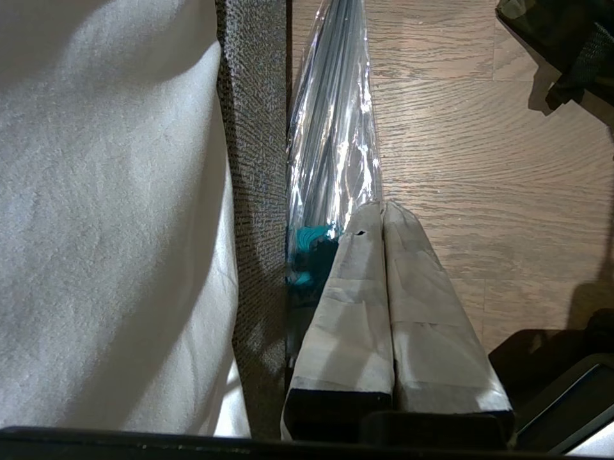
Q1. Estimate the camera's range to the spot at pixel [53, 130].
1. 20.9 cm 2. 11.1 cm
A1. 2

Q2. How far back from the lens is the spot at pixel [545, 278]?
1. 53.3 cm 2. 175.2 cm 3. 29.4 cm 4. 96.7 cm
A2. 1

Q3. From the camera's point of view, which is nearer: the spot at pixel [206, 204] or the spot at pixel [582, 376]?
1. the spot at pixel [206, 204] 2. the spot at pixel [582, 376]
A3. 1

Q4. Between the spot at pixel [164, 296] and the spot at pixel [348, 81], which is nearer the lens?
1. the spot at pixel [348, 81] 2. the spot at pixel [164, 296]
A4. 2

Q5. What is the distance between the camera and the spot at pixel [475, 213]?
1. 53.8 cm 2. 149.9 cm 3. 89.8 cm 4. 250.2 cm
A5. 1

